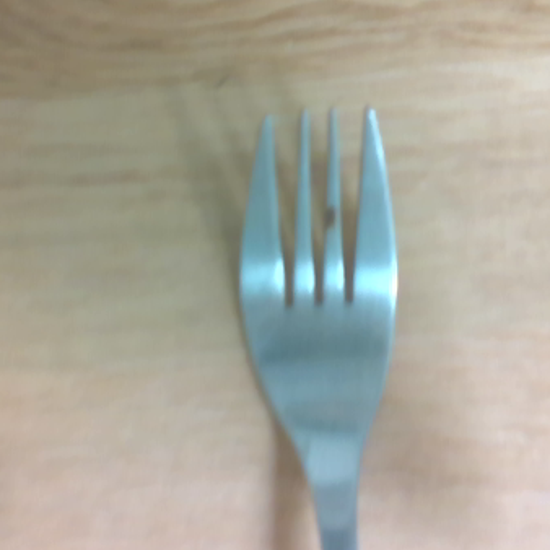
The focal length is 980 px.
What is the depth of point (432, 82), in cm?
18.1
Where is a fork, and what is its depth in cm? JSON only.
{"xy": [318, 344], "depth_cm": 17.5}
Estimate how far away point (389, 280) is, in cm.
17.6
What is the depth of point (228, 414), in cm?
17.9
